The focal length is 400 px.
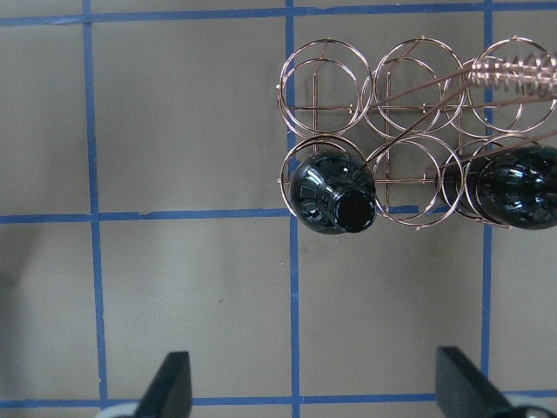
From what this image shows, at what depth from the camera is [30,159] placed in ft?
1.608

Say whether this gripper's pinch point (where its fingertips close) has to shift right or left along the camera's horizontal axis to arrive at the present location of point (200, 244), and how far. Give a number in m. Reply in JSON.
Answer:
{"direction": "left", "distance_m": 0.113}

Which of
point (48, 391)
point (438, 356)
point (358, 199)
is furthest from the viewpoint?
point (48, 391)

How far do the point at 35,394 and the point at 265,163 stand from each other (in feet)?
1.367

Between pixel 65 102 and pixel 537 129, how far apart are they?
1.870 feet

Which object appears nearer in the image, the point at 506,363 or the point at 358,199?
the point at 358,199

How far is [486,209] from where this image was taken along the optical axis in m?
0.364

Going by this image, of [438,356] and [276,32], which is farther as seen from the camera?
[276,32]

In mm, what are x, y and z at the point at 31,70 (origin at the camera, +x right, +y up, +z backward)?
(-304, 164, -482)

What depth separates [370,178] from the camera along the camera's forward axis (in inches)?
13.13

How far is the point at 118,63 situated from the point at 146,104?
58mm

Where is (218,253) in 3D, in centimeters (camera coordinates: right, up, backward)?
(-8.0, -5.8, -49.6)

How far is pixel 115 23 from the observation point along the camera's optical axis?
1.566 ft

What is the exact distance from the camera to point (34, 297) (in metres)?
0.502

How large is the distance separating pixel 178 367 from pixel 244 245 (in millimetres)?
365

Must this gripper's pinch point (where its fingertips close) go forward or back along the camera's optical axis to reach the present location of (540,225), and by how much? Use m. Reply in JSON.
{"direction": "forward", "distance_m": 0.167}

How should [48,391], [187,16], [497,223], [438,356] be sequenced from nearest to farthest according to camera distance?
[438,356]
[497,223]
[187,16]
[48,391]

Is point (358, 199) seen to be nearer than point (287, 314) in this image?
Yes

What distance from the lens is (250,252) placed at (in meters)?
0.495

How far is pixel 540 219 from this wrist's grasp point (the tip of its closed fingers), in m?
0.260

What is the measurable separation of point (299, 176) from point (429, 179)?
0.718ft

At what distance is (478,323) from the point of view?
19.64 inches

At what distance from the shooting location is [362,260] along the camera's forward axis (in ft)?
1.623

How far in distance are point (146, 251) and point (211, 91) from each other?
21.0 centimetres

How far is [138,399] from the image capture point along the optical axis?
510 millimetres

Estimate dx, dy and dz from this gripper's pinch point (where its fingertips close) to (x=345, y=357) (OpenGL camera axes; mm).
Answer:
(67, -129, -344)

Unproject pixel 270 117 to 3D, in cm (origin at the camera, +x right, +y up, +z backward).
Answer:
(-1.6, 10.6, -48.4)
